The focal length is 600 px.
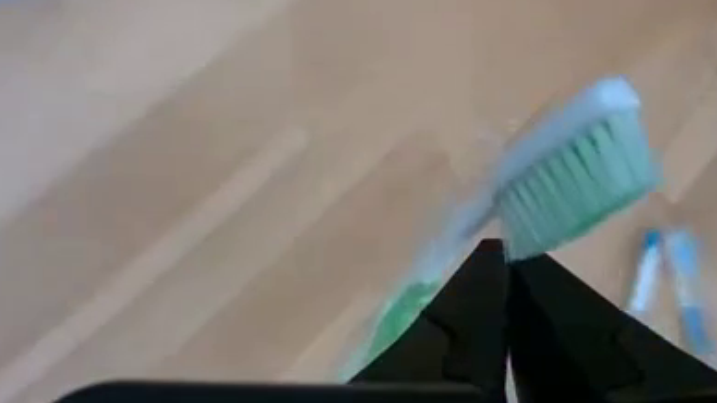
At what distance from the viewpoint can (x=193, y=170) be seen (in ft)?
0.948

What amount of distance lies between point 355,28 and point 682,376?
0.903 ft

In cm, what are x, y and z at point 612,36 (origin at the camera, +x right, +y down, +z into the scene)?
(17.1, -11.1, 37.8)

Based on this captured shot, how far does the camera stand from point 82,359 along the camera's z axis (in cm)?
28.3

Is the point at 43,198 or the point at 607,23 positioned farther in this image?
the point at 607,23

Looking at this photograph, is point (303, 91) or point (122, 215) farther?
point (303, 91)

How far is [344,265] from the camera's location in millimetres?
325

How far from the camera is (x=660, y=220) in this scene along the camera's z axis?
0.418 meters

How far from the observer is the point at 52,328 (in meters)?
0.277

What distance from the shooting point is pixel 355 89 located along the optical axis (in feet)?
1.028

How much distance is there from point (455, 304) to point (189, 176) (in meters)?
0.230

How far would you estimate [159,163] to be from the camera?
0.928 feet

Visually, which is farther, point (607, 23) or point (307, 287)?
point (607, 23)

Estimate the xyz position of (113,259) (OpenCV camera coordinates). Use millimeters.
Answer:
(-105, 25, 282)

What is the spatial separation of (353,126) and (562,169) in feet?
0.778

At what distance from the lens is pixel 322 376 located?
12.96 inches

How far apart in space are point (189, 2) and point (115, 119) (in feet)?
0.199

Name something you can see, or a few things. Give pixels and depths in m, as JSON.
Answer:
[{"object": "green toothbrush", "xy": [581, 165], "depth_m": 0.082}]
